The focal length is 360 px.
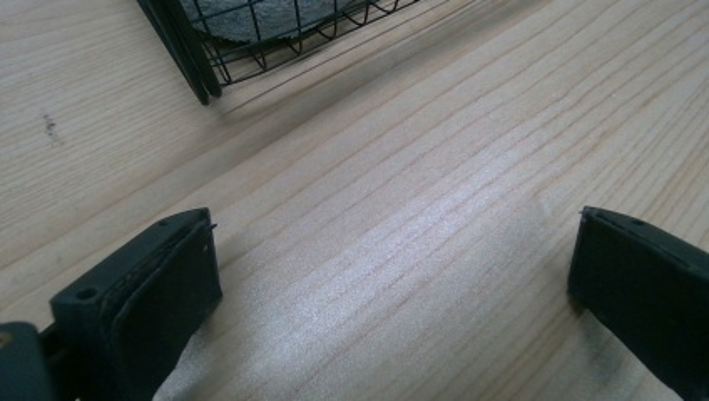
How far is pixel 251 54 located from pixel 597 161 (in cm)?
12.6

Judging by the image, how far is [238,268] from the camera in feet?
0.330

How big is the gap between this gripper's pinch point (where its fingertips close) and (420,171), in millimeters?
20

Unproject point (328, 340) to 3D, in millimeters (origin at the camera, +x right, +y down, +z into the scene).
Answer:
(-7, 35, 92)

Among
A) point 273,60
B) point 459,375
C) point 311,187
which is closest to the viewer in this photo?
point 459,375

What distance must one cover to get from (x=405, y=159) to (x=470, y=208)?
25 mm

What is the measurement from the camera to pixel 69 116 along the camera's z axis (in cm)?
12.5

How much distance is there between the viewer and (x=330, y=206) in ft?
0.358

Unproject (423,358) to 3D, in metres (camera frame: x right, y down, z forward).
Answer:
(0.017, 0.039, 0.090)

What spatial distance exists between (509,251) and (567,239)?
0.018m

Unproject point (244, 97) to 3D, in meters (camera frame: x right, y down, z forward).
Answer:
(-0.039, -0.037, 0.128)

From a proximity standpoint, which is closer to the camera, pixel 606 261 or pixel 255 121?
pixel 606 261

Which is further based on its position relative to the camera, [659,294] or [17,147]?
[17,147]

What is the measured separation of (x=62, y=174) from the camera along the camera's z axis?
0.375 feet

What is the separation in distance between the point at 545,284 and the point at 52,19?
0.205m

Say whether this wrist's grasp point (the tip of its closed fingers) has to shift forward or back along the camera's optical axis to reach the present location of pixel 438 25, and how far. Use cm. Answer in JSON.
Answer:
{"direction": "forward", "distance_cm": 3.1}

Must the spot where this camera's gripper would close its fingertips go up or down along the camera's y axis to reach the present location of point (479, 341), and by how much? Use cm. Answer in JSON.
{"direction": "down", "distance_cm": 2.8}

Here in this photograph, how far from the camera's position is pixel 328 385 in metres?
0.088

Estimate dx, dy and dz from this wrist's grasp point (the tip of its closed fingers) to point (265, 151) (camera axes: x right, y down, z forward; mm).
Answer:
(-39, -24, 5)

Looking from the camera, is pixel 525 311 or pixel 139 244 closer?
pixel 139 244

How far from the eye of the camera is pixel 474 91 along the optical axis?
12.9cm

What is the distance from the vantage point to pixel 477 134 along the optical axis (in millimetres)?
121

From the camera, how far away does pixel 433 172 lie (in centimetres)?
11.4

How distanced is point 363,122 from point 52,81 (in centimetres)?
11.6

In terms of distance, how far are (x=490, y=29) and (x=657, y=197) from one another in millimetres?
84

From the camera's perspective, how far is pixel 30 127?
0.402 feet

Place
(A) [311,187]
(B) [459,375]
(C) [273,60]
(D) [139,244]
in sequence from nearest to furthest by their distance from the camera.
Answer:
(D) [139,244] → (B) [459,375] → (A) [311,187] → (C) [273,60]
